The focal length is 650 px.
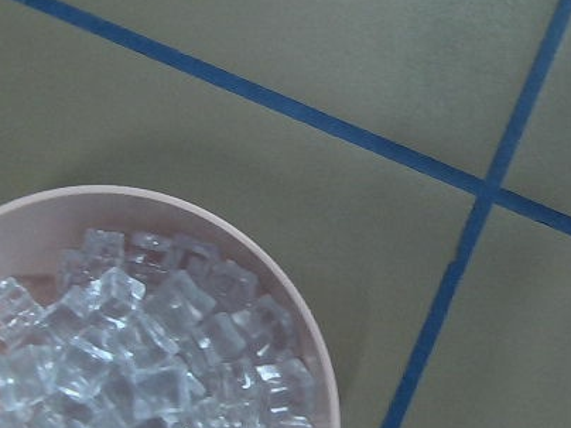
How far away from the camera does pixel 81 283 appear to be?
13.06 inches

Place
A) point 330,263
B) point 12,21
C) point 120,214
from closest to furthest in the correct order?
point 120,214 < point 330,263 < point 12,21

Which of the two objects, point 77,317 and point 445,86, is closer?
point 77,317

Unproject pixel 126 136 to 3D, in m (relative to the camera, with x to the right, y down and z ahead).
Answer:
(-0.091, -0.044, 0.387)

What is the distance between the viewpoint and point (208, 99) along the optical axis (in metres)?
0.387

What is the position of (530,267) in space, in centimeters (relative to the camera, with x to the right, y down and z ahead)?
(14.0, 3.0, 36.3)

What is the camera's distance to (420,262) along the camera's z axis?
36.8 centimetres

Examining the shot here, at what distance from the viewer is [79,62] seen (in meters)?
0.394

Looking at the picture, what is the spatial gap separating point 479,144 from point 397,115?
50 mm

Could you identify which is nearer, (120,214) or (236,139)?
(120,214)

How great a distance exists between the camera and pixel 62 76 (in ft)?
1.292

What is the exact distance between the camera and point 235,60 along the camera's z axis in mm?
389

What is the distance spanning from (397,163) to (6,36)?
0.783 feet

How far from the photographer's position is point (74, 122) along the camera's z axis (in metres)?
0.390

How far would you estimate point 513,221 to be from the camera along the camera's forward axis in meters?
0.367

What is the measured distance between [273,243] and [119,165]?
0.325 ft

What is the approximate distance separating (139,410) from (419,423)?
0.153 metres

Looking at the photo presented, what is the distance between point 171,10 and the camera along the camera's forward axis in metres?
0.395

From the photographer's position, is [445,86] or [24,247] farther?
[445,86]

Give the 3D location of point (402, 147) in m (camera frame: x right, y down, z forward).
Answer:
(0.067, -0.038, 0.376)

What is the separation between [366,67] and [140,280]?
0.177 metres

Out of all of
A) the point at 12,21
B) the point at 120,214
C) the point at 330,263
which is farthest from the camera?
the point at 12,21

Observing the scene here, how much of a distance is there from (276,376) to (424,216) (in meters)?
0.128
